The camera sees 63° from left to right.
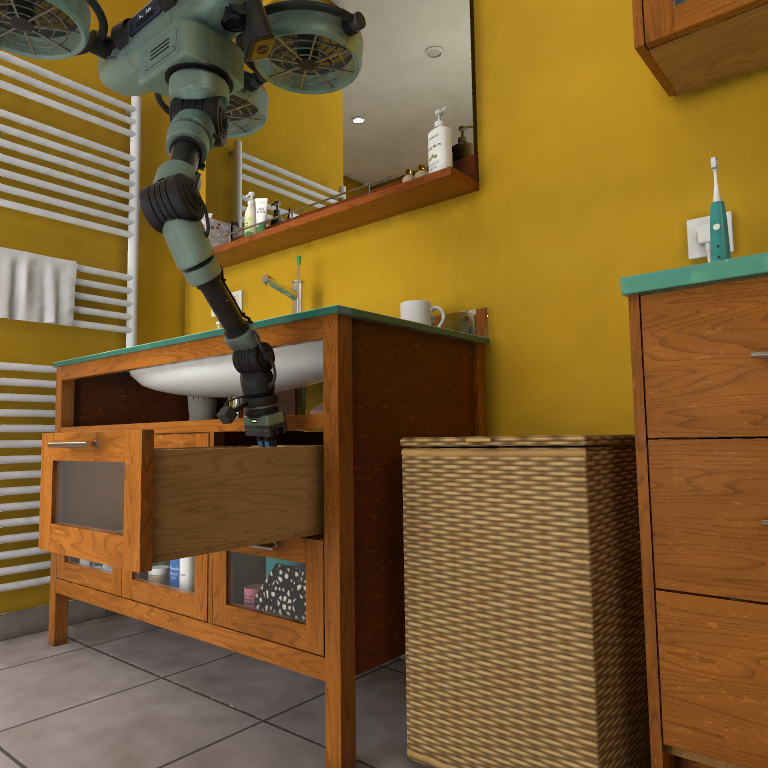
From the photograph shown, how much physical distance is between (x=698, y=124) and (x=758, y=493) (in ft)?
2.674

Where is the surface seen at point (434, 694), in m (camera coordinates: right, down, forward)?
(0.092, 0.566, 1.144)

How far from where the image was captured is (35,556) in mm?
2016

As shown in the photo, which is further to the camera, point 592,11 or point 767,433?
point 592,11

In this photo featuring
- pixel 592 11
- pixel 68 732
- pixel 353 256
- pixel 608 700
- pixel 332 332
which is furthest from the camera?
pixel 353 256

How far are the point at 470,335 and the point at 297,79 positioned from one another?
2.439 ft

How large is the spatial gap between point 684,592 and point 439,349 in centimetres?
71.3

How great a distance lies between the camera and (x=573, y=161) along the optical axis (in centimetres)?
148.3

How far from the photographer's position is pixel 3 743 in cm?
126.1

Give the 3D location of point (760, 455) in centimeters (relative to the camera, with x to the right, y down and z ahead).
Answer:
(54.5, 10.4, 90.9)

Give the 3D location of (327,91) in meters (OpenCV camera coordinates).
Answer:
(-0.136, -0.704, 1.511)

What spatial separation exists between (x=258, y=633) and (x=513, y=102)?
1.392 metres

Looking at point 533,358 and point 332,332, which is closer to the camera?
point 332,332

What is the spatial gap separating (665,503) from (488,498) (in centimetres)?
28.2

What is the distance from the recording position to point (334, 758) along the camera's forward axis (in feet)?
3.685

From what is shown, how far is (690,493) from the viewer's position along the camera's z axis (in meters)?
0.966

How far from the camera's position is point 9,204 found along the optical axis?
1963mm

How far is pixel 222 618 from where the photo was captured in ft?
4.434

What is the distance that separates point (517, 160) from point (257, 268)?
1024 millimetres

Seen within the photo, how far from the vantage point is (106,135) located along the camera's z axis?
229.7 centimetres

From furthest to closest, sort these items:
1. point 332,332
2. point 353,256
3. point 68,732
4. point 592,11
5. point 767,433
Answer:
point 353,256, point 592,11, point 68,732, point 332,332, point 767,433

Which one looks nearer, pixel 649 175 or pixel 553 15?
pixel 649 175

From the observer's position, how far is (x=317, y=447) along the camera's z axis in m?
1.194
